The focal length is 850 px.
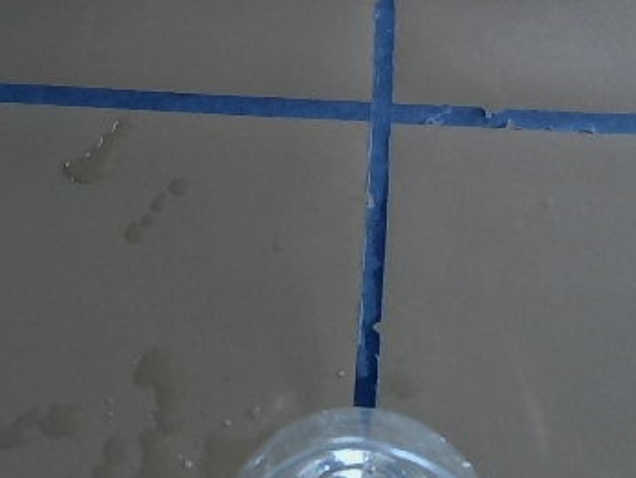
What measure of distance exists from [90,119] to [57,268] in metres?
0.074

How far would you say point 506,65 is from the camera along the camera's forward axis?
410 mm

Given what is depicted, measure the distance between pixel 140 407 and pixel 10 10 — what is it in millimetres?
208

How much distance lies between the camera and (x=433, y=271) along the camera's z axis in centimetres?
39.0

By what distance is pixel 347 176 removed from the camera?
0.401 meters

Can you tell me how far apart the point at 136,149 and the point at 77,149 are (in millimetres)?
28

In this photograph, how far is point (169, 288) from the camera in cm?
39.3

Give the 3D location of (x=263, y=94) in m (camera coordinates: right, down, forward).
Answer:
(-0.027, -0.070, 0.411)

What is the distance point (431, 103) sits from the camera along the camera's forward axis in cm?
40.7

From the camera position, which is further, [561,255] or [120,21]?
[120,21]

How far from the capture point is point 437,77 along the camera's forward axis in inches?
16.12

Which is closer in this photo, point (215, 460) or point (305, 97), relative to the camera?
point (215, 460)

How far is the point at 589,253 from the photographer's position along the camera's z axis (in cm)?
38.9

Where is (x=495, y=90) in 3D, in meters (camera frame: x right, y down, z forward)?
(0.085, -0.071, 0.407)

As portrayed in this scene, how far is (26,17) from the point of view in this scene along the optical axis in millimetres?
423

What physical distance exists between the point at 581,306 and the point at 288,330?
0.134 meters

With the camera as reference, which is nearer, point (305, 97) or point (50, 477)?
point (50, 477)

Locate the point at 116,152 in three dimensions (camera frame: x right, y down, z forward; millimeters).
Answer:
(-97, -41, 407)

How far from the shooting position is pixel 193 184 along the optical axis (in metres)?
0.403

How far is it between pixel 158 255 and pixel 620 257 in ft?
0.700

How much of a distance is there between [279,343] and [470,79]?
0.156m
